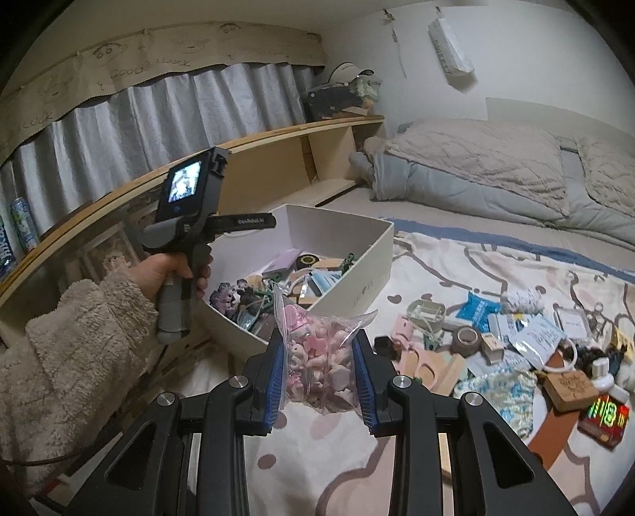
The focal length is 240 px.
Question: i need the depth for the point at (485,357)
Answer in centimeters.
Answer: 24.8 cm

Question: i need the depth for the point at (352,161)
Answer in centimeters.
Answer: 92.5 cm

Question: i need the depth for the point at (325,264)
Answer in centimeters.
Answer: 48.0 cm

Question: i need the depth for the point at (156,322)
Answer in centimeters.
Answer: 21.0 cm

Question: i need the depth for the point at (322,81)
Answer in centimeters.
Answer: 109.2 cm

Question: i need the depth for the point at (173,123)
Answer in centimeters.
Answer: 63.5 cm

